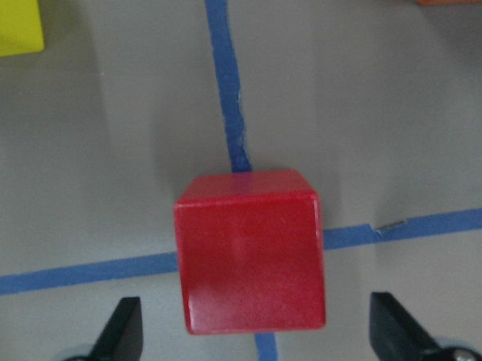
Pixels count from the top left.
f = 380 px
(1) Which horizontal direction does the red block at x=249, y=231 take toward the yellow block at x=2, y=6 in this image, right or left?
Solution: Left
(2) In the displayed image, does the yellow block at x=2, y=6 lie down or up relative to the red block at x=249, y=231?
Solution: Up
